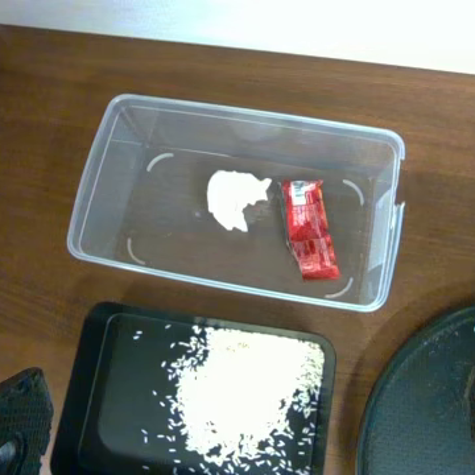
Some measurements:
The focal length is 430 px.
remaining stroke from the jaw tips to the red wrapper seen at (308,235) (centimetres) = 38
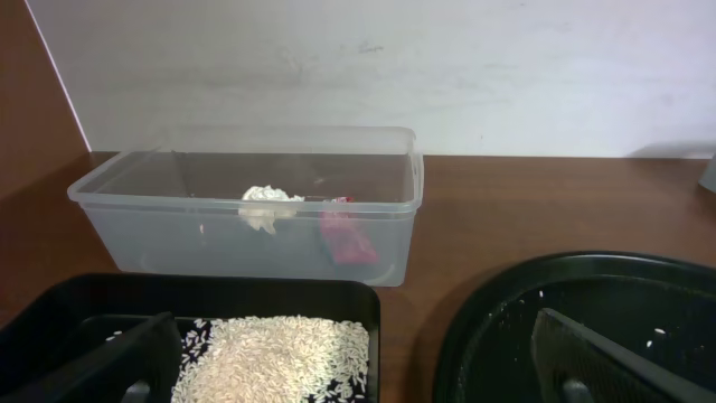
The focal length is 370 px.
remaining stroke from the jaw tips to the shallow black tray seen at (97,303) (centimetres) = 17
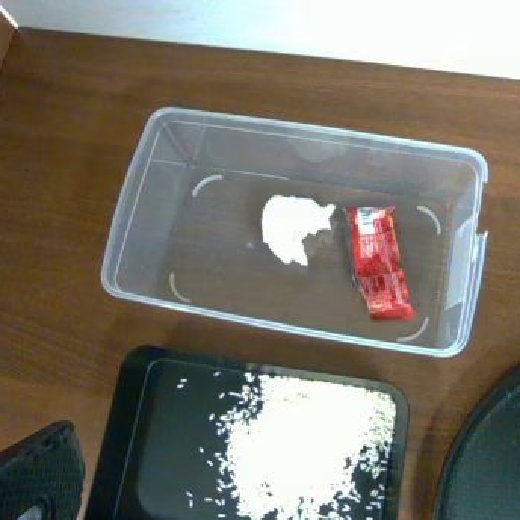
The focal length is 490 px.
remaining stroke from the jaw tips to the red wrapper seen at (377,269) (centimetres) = 38
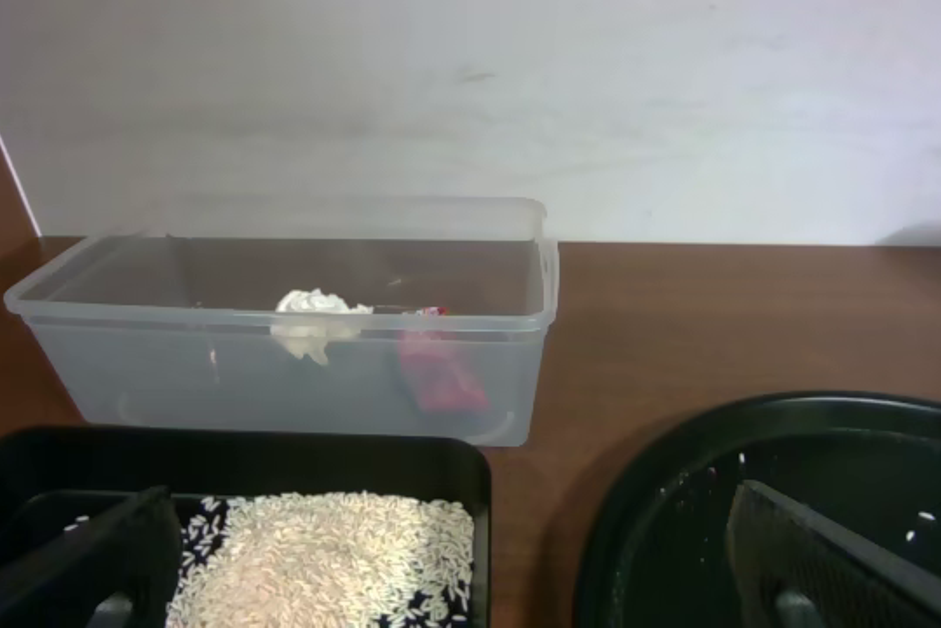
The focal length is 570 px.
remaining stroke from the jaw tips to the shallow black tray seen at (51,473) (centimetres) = 17
